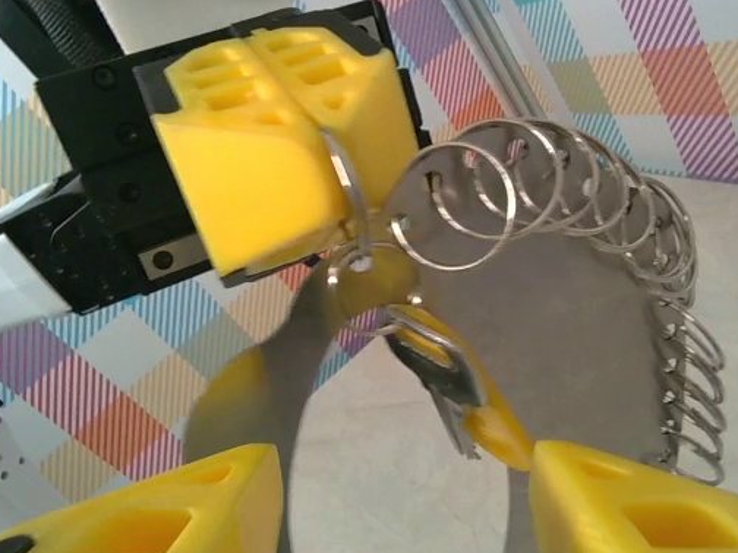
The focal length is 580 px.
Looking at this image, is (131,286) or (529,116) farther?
(529,116)

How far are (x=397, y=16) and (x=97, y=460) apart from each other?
0.748 metres

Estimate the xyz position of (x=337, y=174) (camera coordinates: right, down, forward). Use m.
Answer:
(-0.005, -0.017, 0.097)

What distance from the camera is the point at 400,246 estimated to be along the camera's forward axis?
107 millimetres

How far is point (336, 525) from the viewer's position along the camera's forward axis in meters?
0.610

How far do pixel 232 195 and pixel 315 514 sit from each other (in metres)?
0.603

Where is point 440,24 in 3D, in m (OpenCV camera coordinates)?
(0.104, -0.370, 0.823)

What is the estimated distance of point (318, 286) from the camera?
0.353ft

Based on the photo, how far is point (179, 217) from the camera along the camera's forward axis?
0.171 meters

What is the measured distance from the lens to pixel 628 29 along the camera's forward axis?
24.72 inches

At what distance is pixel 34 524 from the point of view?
0.230 feet

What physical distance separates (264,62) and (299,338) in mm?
61

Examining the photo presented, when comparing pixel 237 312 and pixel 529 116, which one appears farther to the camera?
pixel 529 116

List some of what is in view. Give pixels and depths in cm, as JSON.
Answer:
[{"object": "key", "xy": [448, 373], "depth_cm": 10.9}]

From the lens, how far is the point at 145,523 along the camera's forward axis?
74 millimetres

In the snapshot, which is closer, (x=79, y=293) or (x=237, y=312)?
(x=79, y=293)

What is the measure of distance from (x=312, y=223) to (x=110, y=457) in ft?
2.761

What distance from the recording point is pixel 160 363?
809 mm
